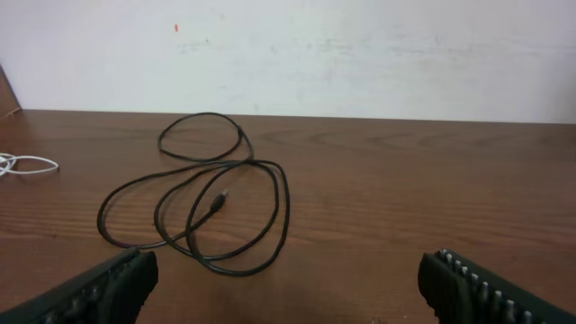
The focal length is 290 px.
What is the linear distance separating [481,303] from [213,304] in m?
0.235

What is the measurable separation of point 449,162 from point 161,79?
55.4 centimetres

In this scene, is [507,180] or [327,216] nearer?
[327,216]

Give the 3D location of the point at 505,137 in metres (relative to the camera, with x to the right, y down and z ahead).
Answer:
(0.423, -0.049, 0.569)

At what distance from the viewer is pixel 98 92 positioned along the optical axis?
595 millimetres

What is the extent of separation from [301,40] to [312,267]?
1.364 feet

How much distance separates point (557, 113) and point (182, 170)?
0.759m

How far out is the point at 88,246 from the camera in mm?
306

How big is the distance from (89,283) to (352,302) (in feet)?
0.785

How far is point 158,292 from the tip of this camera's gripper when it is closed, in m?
0.222

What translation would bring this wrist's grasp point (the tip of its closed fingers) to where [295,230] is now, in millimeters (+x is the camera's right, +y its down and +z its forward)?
(7, 45, 241)

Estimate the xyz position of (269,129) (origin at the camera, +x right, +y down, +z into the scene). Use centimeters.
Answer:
(-3.9, -6.4, 56.3)

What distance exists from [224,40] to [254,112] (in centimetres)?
15.1

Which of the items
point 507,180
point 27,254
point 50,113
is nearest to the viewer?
point 27,254

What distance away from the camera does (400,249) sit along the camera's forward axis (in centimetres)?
31.7

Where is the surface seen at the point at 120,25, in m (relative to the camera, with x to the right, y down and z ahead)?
(-0.311, -0.251, 0.531)

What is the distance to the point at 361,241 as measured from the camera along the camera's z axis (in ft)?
1.069

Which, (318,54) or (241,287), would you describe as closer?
(241,287)

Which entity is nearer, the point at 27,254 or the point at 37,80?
the point at 27,254

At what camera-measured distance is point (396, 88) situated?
58.9cm

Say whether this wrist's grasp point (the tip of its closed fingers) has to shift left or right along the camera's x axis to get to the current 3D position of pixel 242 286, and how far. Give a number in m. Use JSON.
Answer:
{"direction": "left", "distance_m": 0.043}

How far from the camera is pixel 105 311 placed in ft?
0.250

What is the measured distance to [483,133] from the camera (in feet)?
1.895

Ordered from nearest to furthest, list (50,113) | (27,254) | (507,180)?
(27,254)
(507,180)
(50,113)

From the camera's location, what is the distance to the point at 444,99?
60.0 cm

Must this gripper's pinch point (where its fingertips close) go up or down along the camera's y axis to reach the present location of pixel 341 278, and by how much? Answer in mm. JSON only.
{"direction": "down", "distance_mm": 79}

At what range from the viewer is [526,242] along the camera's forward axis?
0.332 m
